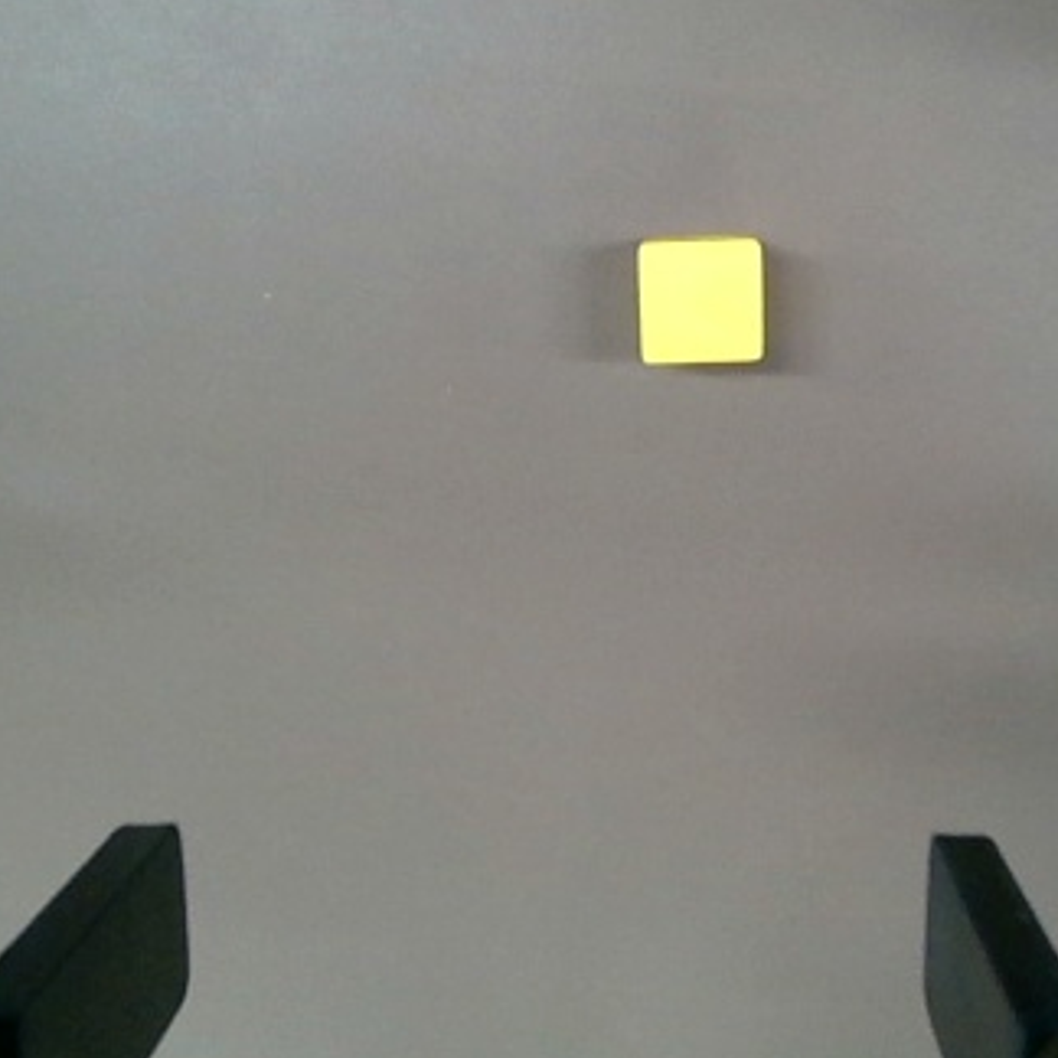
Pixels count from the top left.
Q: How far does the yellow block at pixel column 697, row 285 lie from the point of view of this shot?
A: 51.6cm
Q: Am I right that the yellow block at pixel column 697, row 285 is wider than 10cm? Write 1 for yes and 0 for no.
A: 0
